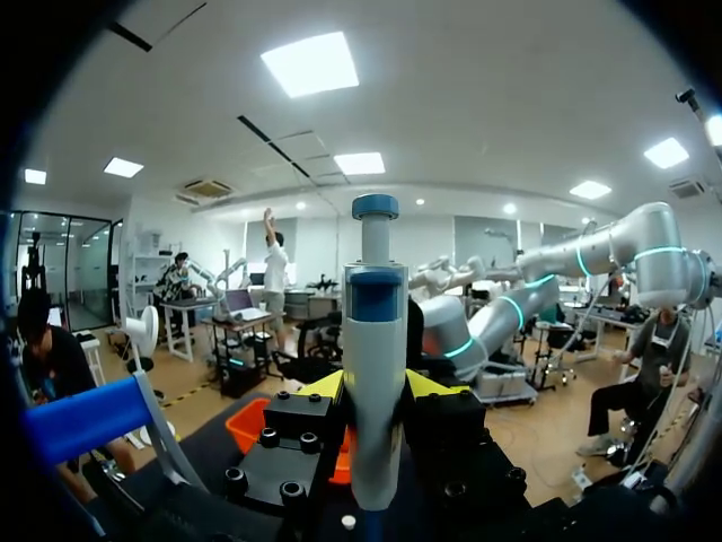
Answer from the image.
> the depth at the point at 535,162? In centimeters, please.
223.4 cm
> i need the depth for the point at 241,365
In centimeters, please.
224.1 cm
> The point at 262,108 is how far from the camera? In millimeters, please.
1551 mm
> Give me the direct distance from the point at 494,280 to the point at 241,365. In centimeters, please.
264.8 cm
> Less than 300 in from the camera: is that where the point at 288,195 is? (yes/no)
yes
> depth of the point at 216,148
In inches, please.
80.6 in
